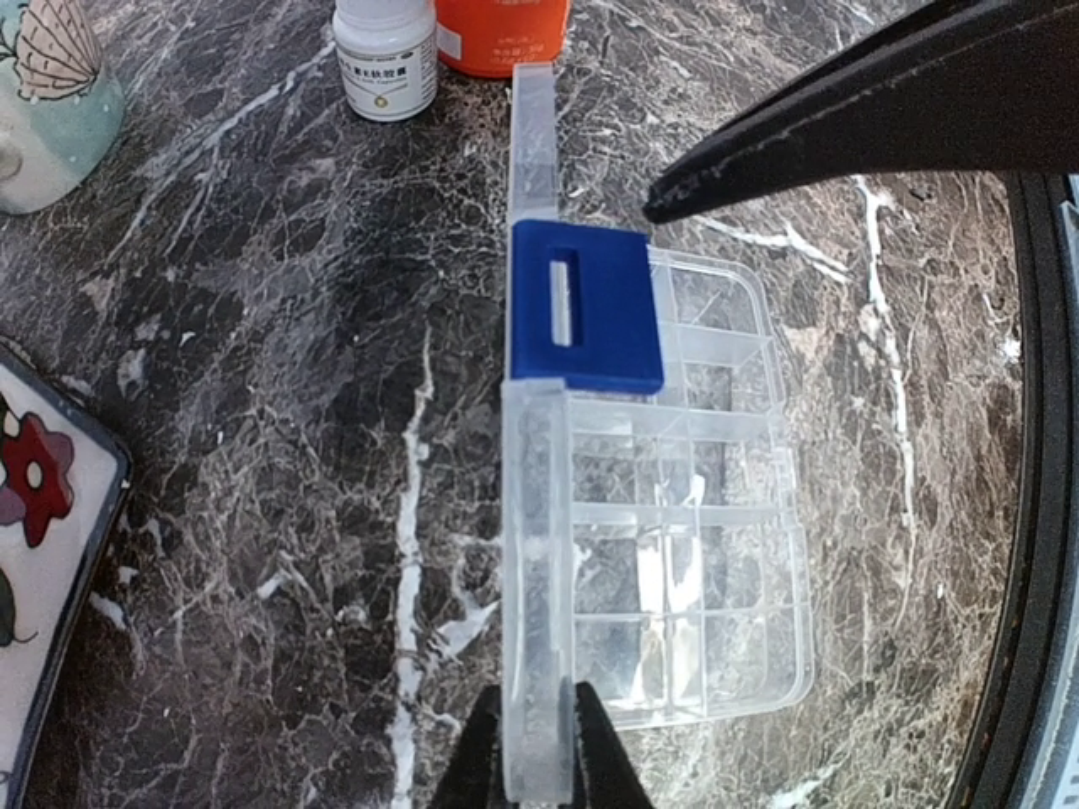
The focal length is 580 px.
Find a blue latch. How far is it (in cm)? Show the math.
Pixel: (582, 316)
Opposite edges: (510, 306), (654, 308)
Apparent size = sqrt((654 - 510)**2 + (308 - 306)**2) = 144 px
Actual size ~ 1.9 cm
Depth = focal length * actual size / apparent size = 580 * 1.9 / 144 = 7.7 cm
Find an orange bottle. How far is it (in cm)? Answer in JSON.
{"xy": [484, 34], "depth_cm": 17.3}
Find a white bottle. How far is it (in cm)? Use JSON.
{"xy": [388, 49], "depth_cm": 15.1}
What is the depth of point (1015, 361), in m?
0.196
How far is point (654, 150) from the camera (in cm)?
19.5
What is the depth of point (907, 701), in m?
0.155
